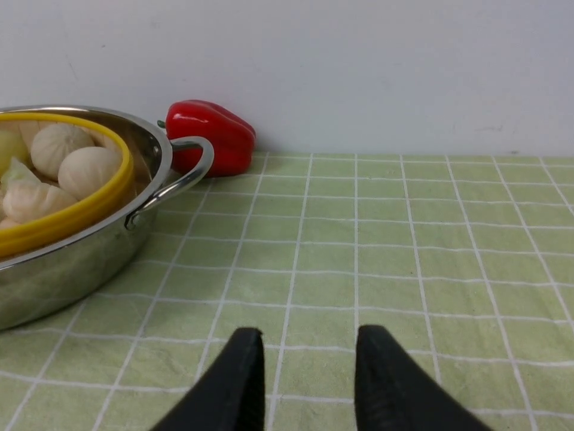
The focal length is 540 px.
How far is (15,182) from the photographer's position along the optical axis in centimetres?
35.7

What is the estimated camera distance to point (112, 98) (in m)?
0.525

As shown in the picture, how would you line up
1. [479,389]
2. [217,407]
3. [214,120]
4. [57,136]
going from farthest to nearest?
[214,120], [57,136], [479,389], [217,407]

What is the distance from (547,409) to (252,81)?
35.8 cm

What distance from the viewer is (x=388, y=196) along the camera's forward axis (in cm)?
44.5

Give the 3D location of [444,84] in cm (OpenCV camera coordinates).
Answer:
(13.9, -11.6, 48.1)

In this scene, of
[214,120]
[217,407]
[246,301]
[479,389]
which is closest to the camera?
[217,407]

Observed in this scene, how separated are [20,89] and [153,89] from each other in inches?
5.29

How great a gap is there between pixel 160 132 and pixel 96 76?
171mm

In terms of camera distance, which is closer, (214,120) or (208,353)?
(208,353)

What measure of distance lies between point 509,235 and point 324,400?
19.9cm

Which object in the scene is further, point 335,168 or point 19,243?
point 335,168

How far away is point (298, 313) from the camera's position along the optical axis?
0.325m

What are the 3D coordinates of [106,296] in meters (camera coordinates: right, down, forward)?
(-0.115, 0.052, 0.345)

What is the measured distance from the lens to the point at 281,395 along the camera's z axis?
27.3cm

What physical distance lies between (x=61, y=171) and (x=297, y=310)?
0.601ft

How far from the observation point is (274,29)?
47.0 cm

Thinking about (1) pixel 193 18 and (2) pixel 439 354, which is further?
(1) pixel 193 18

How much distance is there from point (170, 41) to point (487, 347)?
0.365m

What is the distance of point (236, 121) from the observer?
0.482 m

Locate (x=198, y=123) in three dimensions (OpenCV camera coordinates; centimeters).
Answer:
(-7.4, -7.7, 45.3)

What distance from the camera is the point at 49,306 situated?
0.316m

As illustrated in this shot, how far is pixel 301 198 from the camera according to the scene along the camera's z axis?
44.7 cm
